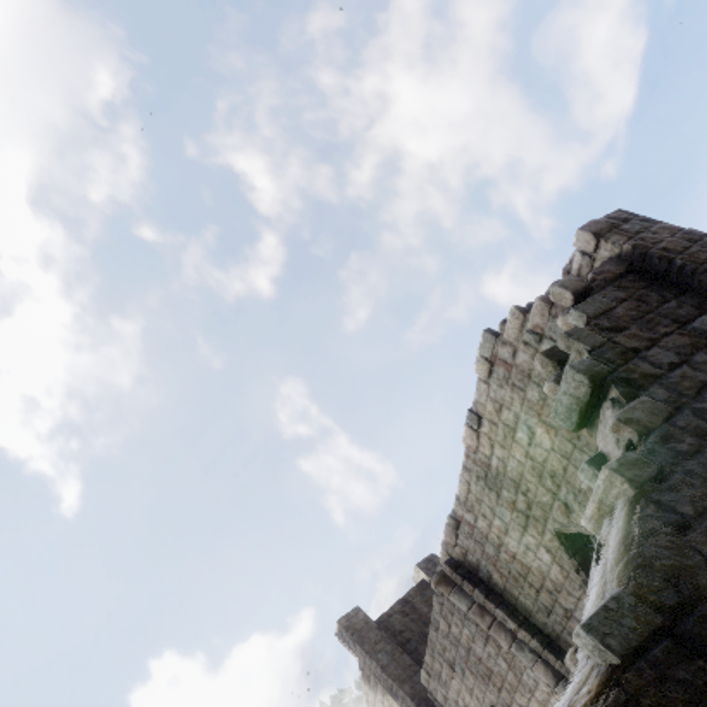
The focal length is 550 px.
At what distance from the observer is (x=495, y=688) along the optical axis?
15611mm

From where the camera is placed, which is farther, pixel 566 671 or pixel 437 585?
pixel 437 585

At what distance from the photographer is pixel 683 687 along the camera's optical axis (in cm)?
342

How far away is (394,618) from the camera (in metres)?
24.4

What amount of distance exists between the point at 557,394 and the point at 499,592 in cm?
950

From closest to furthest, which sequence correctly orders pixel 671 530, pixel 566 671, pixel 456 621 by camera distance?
1. pixel 671 530
2. pixel 566 671
3. pixel 456 621

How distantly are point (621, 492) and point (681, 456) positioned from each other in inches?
31.3

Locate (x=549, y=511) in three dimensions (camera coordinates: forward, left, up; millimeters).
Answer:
(11675, -4200, -3420)

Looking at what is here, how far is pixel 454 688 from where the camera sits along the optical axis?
17.6m

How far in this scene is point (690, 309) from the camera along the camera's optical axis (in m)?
7.56

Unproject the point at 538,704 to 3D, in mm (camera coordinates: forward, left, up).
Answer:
(14297, -5106, -9653)

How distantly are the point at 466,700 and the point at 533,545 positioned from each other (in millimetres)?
8559

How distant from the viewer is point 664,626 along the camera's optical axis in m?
3.78

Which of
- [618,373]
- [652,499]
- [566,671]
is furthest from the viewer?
[566,671]

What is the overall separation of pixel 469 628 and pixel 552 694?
8.96 feet

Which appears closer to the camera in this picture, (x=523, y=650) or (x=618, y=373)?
(x=618, y=373)

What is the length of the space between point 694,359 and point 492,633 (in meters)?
10.3

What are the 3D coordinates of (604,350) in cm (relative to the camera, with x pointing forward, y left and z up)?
(678, -300, 0)

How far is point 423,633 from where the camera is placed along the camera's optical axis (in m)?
23.8

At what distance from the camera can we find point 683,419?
5738mm

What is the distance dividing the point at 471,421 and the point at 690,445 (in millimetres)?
7156

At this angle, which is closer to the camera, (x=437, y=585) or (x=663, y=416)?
(x=663, y=416)

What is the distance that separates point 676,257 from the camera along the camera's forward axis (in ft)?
26.7
